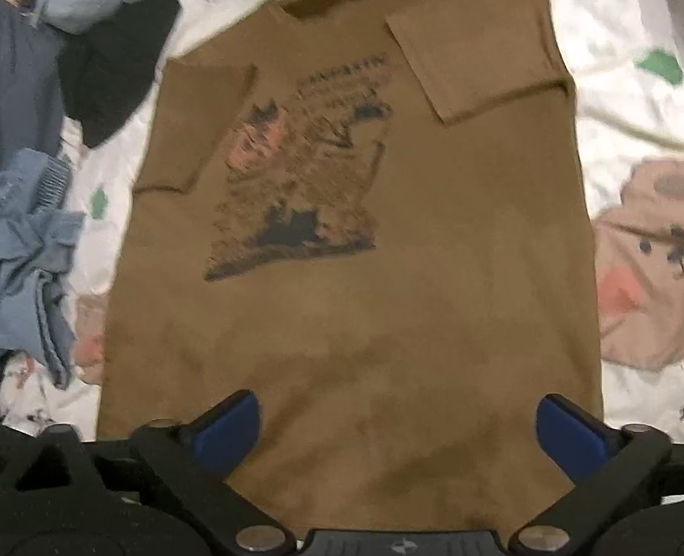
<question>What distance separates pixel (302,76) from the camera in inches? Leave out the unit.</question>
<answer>21.7</answer>
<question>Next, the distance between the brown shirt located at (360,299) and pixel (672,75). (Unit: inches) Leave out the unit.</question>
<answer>14.2</answer>
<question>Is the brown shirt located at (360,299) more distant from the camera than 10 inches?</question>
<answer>yes</answer>
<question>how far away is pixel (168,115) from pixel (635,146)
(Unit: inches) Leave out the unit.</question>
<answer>23.1</answer>
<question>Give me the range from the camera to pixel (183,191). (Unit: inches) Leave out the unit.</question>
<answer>22.7</answer>
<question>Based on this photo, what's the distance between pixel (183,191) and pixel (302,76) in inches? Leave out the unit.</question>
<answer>8.0</answer>
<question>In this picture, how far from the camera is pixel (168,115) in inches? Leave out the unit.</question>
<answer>24.9</answer>
